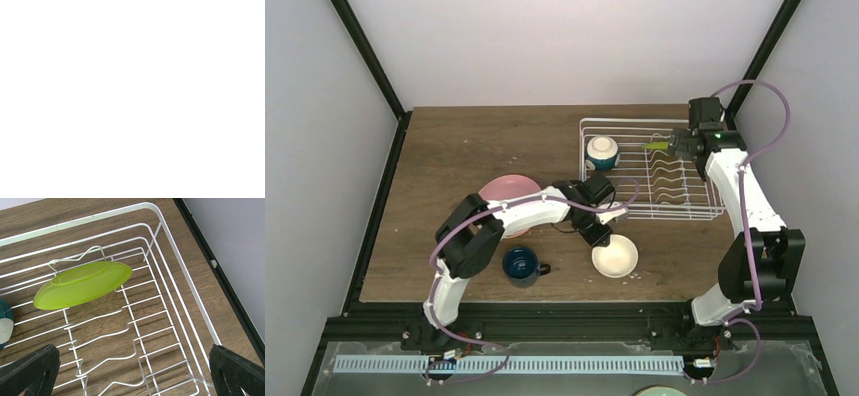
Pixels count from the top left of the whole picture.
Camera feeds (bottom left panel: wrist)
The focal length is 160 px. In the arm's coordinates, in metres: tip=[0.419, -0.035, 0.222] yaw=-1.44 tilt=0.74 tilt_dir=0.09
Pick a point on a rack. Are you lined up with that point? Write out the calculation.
Rack: at (83, 220)
Going straight down, the gripper lands at: (129, 349)
Gap right in the picture ≈ -0.067 m
Gap up in the picture ≈ 0.172 m
Picture right, in the arm's axes = (cos(yaw), sin(yaw)) = (cos(-1.44), sin(-1.44)) = (0.130, -0.991)
Picture up, in the arm's axes = (-sin(yaw), cos(yaw)) = (0.991, 0.130)
Move = gap right × picture right + gap up × picture up = -0.067 × (0.130, -0.991) + 0.172 × (0.991, 0.130) = (0.162, 0.089) m
New position = tip + move = (0.419, -0.035) + (0.162, 0.089) = (0.581, 0.054) m
Distance to move = √(0.162² + 0.089²) = 0.185 m
Lined up (within 0.02 m)? 0.185 ≥ 0.02, so no
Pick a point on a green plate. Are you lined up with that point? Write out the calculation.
Green plate: at (83, 284)
Going straight down, the gripper lands at: (129, 349)
Gap right in the picture ≈ -0.058 m
Gap up in the picture ≈ 0.077 m
Picture right, in the arm's axes = (cos(yaw), sin(yaw)) = (cos(-1.44), sin(-1.44)) = (0.130, -0.991)
Picture up, in the arm's axes = (-sin(yaw), cos(yaw)) = (0.991, 0.130)
Move = gap right × picture right + gap up × picture up = -0.058 × (0.130, -0.991) + 0.077 × (0.991, 0.130) = (0.069, 0.067) m
New position = tip + move = (0.419, -0.035) + (0.069, 0.067) = (0.488, 0.032) m
Distance to move = √(0.069² + 0.067²) = 0.096 m
Lined up (within 0.02 m)? 0.096 ≥ 0.02, so no
